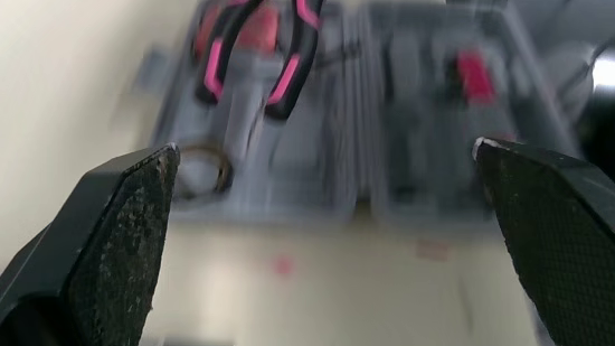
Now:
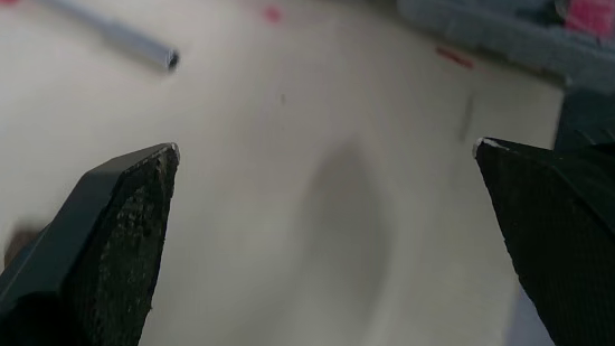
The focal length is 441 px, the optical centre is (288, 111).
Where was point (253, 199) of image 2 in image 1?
out of view
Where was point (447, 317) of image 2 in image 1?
out of view
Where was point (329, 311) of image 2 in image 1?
out of view
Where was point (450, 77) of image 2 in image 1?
[437, 278]
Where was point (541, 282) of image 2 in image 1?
on the gripper
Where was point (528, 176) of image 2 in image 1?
on the gripper
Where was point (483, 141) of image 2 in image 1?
on the gripper
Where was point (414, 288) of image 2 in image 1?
out of view
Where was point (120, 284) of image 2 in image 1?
on the gripper
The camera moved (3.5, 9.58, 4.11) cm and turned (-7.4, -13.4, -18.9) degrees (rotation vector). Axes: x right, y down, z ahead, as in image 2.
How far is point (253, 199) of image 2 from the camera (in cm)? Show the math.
In image 1: out of view, so can't triangulate
Depth: about 13.5 cm
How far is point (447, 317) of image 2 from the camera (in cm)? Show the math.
In image 1: out of view, so can't triangulate
Depth: about 12.1 cm
